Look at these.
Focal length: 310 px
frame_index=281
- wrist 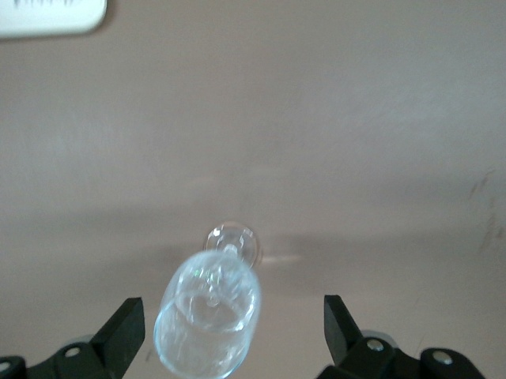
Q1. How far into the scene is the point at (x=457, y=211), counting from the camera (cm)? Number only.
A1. 37.8

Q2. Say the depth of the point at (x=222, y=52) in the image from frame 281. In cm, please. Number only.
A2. 36.7

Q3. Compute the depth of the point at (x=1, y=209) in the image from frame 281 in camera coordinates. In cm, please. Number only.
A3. 39.5

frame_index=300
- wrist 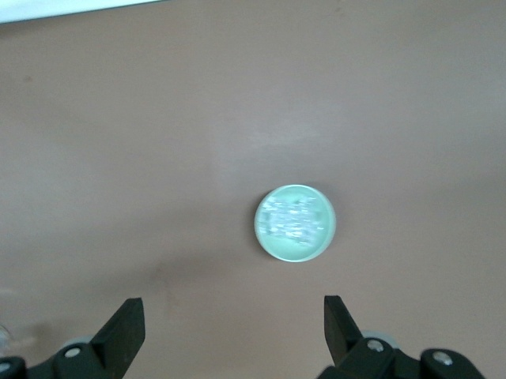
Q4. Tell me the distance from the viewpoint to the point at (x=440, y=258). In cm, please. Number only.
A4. 60.4

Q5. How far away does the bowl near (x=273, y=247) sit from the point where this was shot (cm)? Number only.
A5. 54.3

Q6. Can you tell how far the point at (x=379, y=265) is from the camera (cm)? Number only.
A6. 59.5

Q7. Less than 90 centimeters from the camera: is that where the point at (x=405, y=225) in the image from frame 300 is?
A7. Yes.

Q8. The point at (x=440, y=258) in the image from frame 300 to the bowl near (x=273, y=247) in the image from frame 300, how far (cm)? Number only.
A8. 34.5

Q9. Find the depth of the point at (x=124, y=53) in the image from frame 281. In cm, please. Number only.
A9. 37.1

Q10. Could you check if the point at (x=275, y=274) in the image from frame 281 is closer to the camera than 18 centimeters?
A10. No.

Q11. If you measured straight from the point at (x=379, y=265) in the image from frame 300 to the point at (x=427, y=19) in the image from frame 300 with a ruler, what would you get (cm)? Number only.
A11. 48.0

